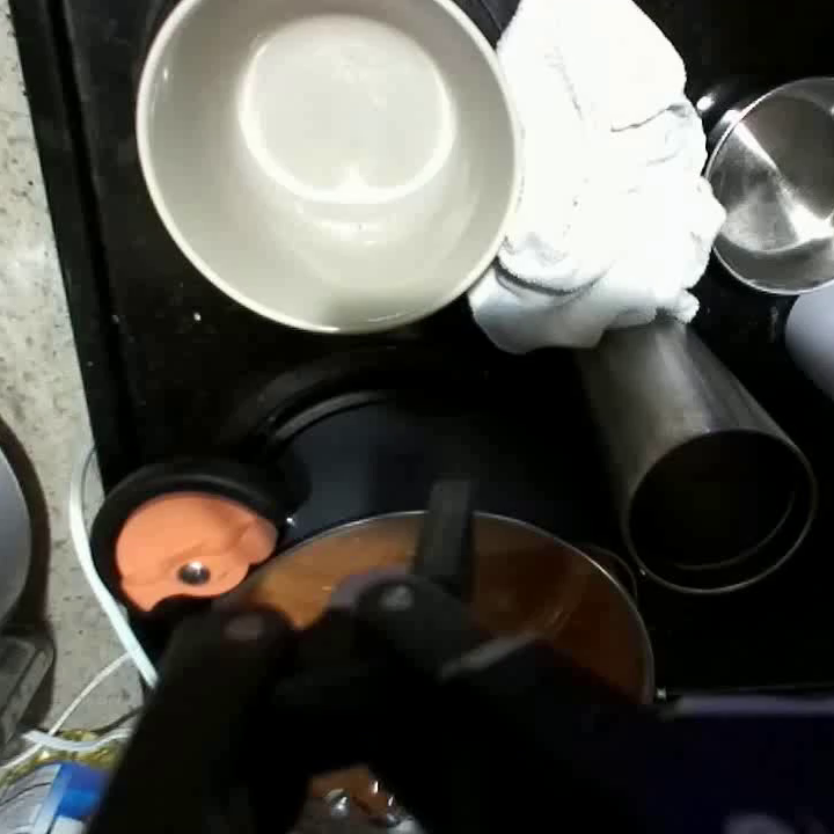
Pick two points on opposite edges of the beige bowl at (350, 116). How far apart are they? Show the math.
Physical span ≈ 15.7 cm
Edges: (141, 167), (524, 167)
Apparent span = 524 - 141 = 383 px
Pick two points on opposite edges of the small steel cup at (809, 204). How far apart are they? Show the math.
Physical span ≈ 11.2 cm
Edges: (797, 80), (818, 288)
Apparent span = √((818 - 797)² + (288 - 80)²) = 209 px
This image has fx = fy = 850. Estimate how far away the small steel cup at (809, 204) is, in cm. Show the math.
Distance = focal length × physical span / apparent span = 850 × 11.2 / 209 = 45.6 cm
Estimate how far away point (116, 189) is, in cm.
43.5
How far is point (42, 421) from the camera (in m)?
0.53
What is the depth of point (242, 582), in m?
0.36
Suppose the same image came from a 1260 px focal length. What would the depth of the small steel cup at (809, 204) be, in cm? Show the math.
Distance = focal length × physical span / apparent span = 1260 × 11.2 / 209 = 67.5 cm
